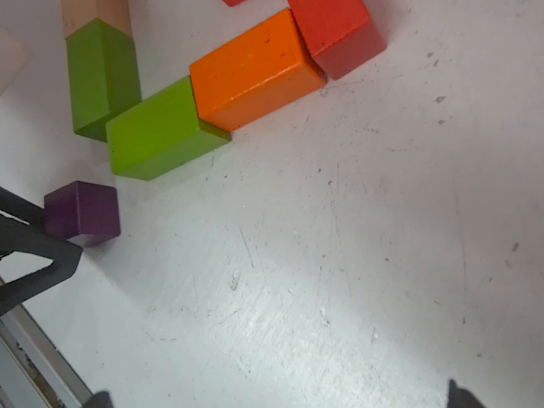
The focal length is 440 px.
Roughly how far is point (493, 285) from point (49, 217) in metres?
0.23

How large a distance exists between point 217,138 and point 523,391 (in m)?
0.17

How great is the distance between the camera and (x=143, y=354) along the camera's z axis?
0.823 ft

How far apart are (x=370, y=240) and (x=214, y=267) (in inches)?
3.37

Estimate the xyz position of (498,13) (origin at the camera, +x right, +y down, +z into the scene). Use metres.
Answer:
(0.099, -0.078, 0.181)

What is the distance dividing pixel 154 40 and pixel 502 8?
202 millimetres

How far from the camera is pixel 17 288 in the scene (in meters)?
0.23

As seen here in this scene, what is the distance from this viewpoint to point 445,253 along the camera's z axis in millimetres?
183

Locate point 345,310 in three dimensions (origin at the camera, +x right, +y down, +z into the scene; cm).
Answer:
(3.4, 4.4, 20.0)

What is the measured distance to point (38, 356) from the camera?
28.9cm

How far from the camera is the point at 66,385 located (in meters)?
0.28

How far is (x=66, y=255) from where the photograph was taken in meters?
0.25

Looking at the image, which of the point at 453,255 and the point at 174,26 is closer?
the point at 453,255

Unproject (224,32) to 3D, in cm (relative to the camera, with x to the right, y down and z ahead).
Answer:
(-2.8, -9.5, 25.0)

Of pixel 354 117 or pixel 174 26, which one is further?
pixel 174 26

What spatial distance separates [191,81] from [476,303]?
165 mm

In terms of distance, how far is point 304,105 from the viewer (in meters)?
0.22

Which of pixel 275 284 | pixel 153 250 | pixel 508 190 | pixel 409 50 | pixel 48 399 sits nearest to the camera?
pixel 508 190

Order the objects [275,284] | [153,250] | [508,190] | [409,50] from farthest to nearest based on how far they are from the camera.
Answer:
[153,250] → [275,284] → [409,50] → [508,190]

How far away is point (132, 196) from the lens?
269 millimetres

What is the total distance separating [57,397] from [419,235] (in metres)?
0.23

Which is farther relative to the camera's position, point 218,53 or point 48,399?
point 48,399

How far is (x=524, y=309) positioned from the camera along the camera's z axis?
0.17 metres
